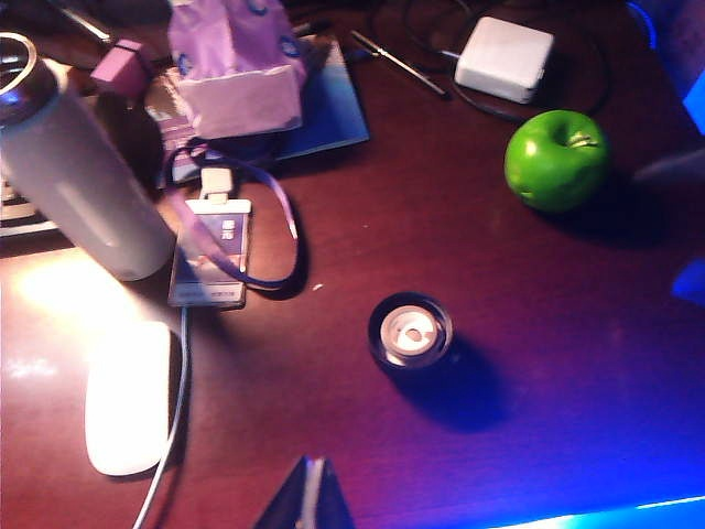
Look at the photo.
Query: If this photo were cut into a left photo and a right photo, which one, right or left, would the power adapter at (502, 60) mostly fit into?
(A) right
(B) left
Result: (A) right
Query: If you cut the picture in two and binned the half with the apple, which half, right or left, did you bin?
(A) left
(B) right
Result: (B) right
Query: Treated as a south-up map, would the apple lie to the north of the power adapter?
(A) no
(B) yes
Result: (B) yes
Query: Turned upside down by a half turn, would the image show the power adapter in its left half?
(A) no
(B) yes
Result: (B) yes
